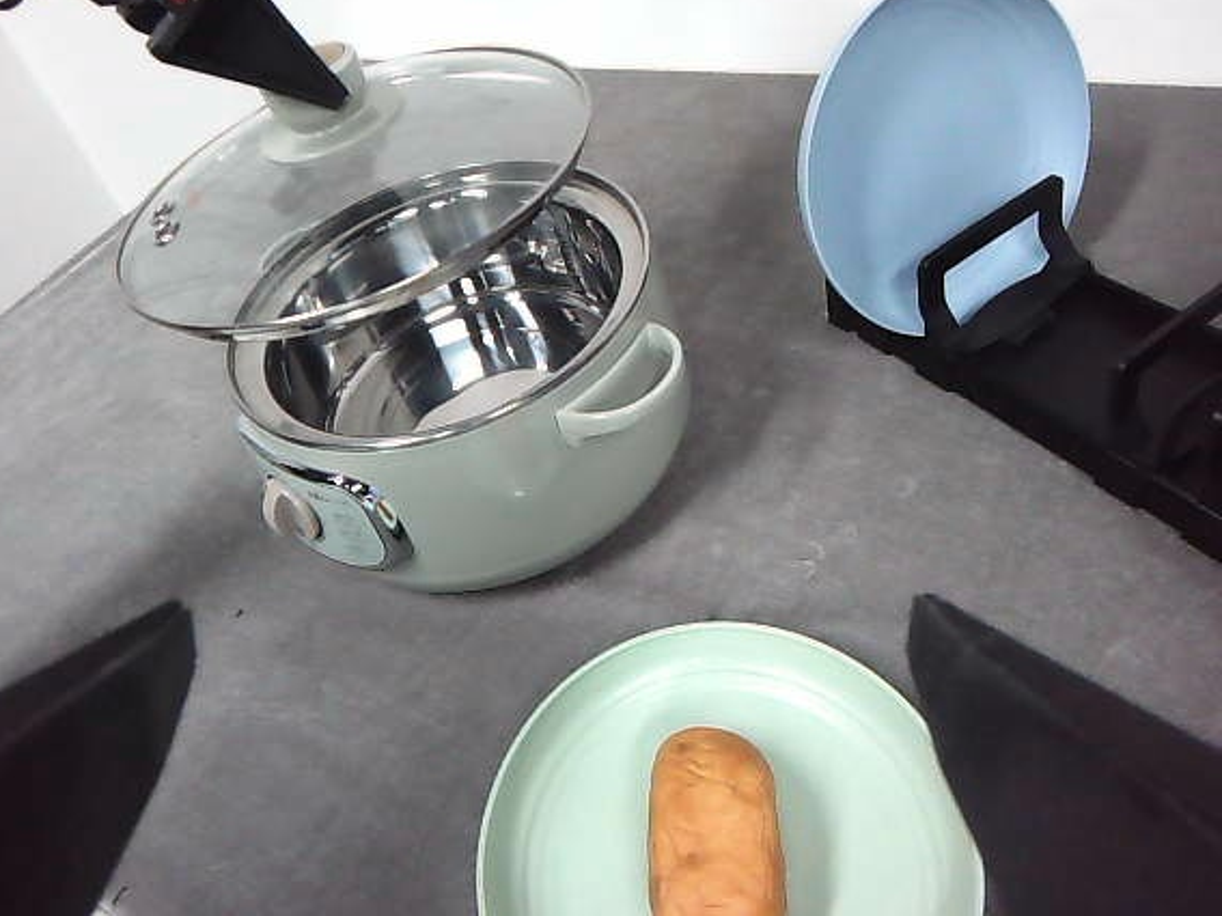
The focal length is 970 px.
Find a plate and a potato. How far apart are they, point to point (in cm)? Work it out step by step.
Plate: at (574, 809), depth ~ 43.4 cm
Potato: at (716, 824), depth ~ 37.3 cm
Offset in the image plane ~ 5.6 cm
Depth offset = 43.4 - 37.3 = 6.1 cm
Distance = sqrt(offset in the image plane**2 + depth offset**2) = sqrt(5.6**2 + 6.1**2) = 8.3 cm
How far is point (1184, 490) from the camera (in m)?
0.45
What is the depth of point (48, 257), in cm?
159.5
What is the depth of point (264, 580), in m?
0.59
